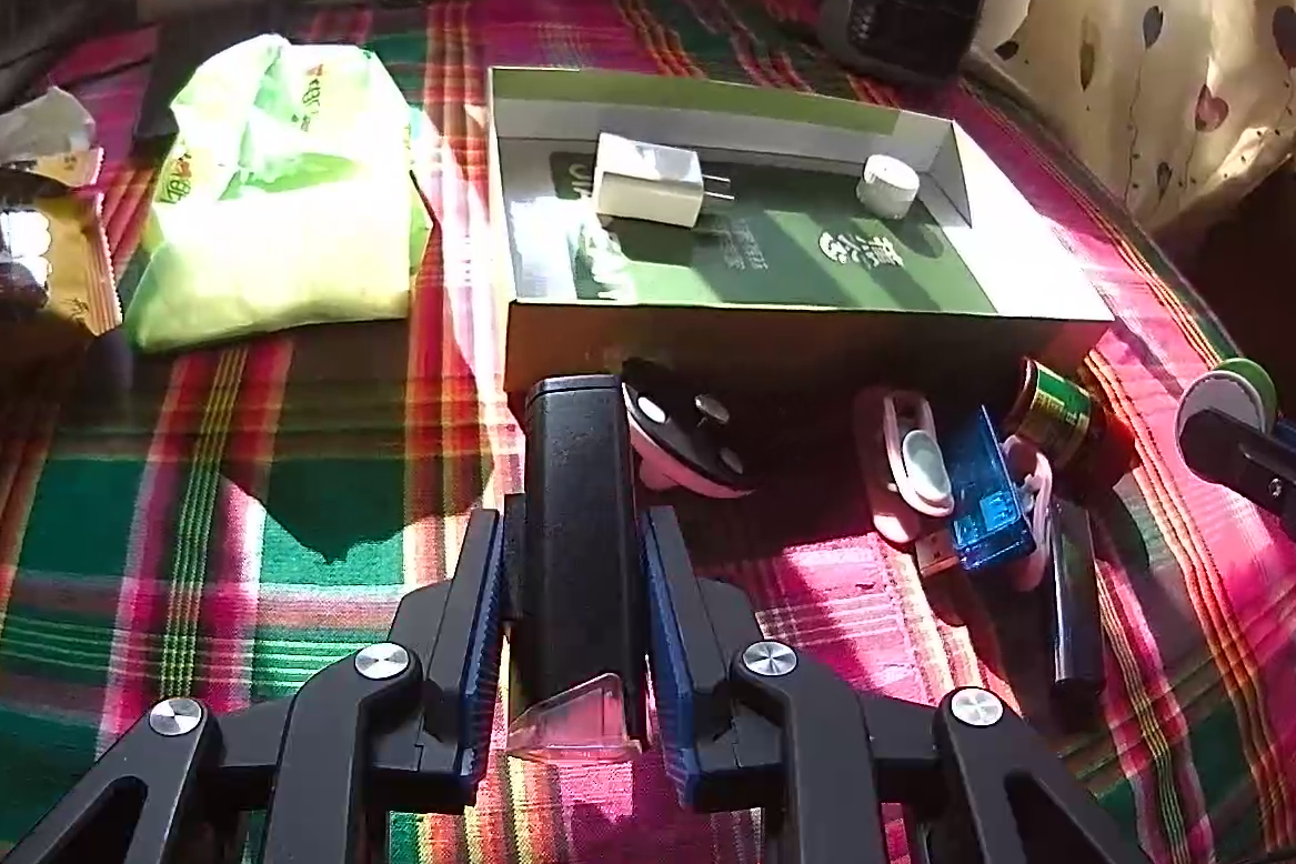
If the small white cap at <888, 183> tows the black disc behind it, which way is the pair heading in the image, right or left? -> right
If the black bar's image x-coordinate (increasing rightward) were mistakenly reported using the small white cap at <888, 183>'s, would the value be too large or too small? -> too large
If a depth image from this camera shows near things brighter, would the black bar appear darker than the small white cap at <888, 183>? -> no
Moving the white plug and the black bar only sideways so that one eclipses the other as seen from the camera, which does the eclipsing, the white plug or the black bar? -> the black bar
